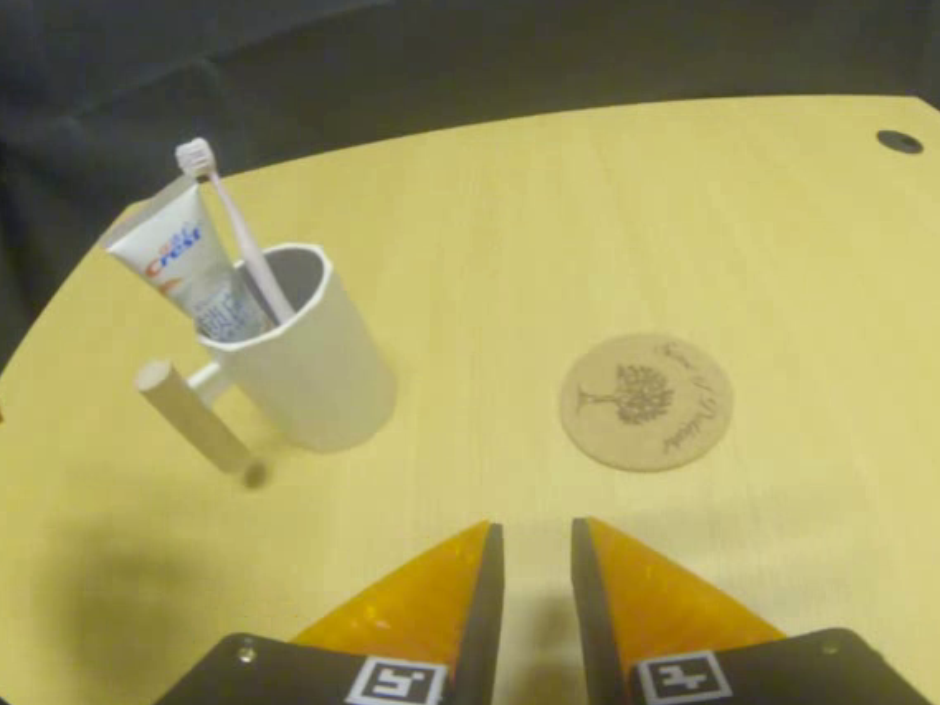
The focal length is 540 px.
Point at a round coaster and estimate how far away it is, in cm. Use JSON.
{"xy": [648, 392], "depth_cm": 28.0}
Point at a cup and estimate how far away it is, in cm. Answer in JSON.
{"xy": [311, 375], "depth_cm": 24.0}
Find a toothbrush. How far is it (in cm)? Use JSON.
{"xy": [194, 157], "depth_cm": 19.5}
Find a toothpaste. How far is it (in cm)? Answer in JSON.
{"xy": [164, 240], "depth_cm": 16.2}
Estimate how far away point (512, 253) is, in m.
0.39
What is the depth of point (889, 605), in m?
0.17
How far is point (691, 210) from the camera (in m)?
0.40
